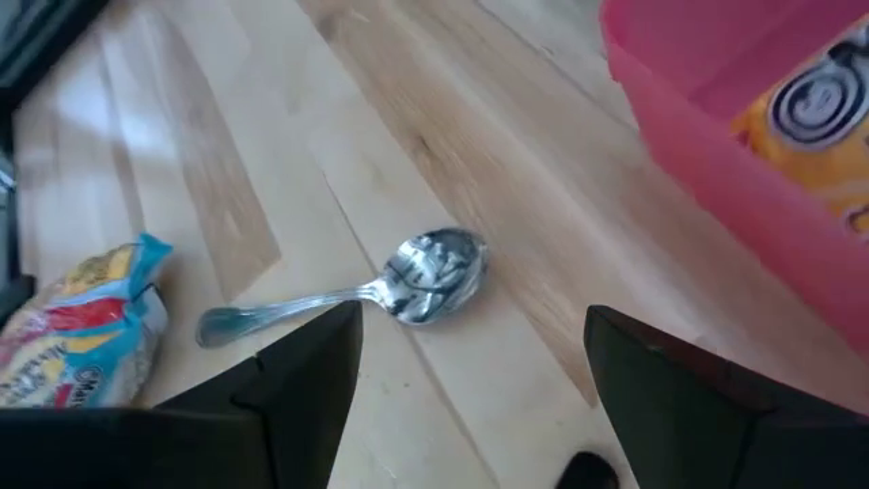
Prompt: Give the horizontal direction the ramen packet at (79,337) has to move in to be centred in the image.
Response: right

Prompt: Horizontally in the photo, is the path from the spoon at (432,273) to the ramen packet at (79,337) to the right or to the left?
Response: left

